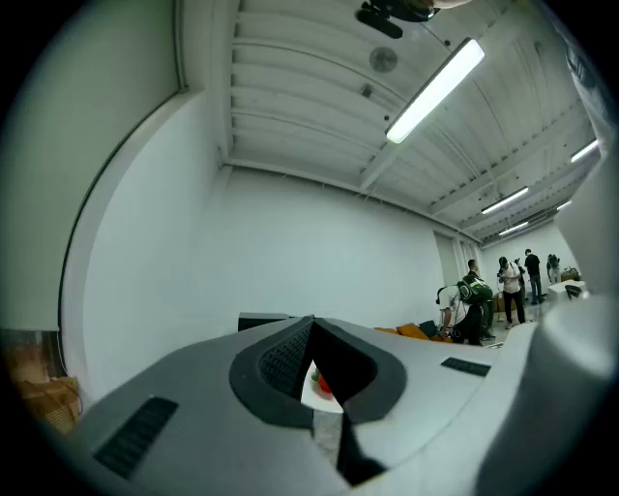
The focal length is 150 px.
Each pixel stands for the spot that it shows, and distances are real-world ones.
### What distance is there between the point at (x=294, y=200) and the point at (x=266, y=317)? A rough figure will do.
about 5 feet

### Looking at this photo, is the point at (x=424, y=313) or the point at (x=266, y=242) farther from where the picture was taken?
the point at (x=424, y=313)

### In this picture, how far from the camera is the point at (x=266, y=317)? A rough figure will do.
about 3 feet

### Taking 2.3 feet as the threshold, is the point at (x=239, y=235) beyond it from the camera? Answer yes or no.
yes

### I need to know which of the point at (x=257, y=233) and the point at (x=294, y=200) is farther from the camera.
the point at (x=294, y=200)

